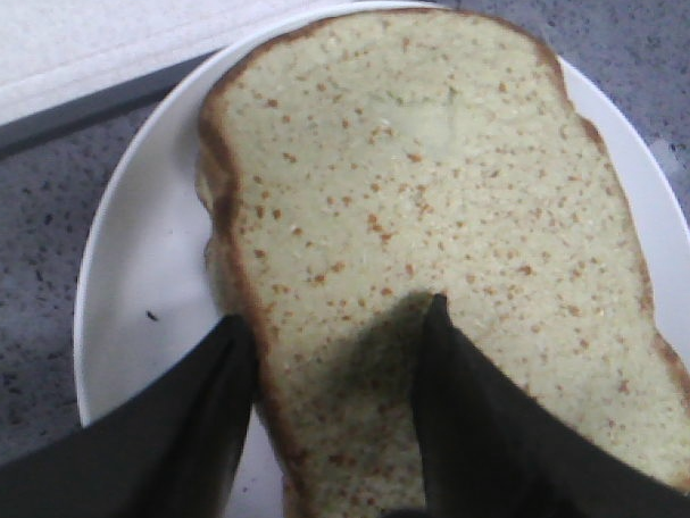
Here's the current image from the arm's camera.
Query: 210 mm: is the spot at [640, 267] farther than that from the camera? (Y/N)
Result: N.
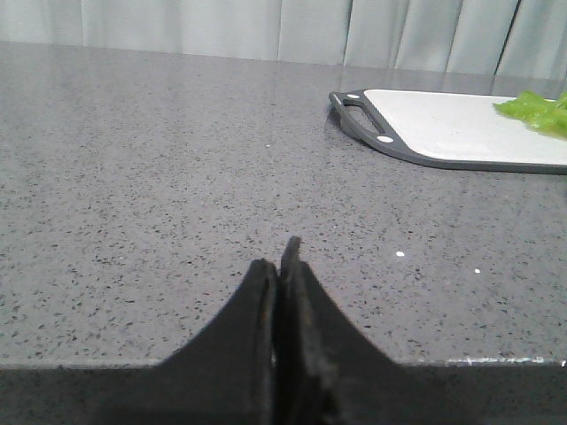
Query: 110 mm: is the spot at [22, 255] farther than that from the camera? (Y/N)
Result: Y.
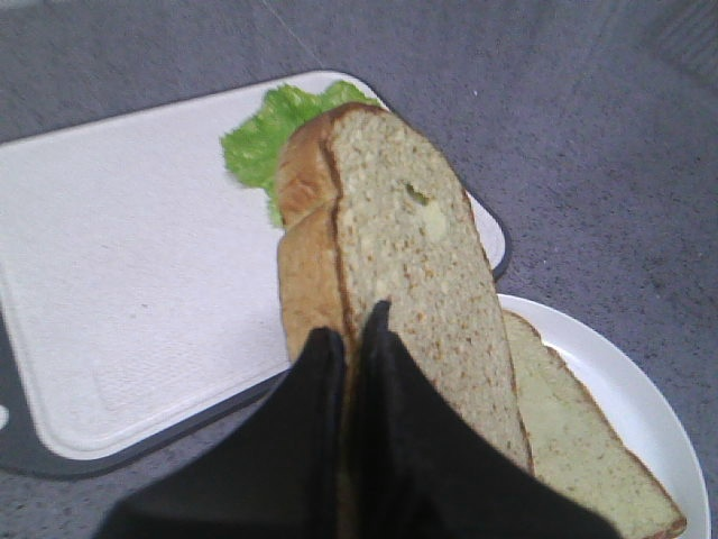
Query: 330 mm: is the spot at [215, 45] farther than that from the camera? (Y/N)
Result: Y.
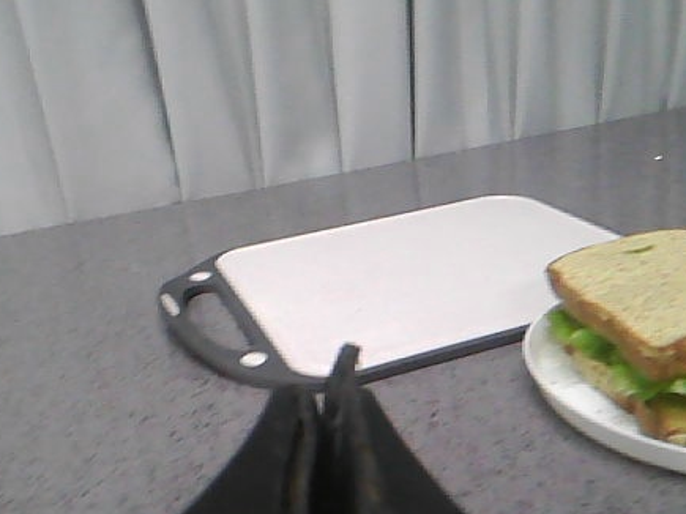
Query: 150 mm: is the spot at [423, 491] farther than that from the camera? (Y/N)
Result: N.
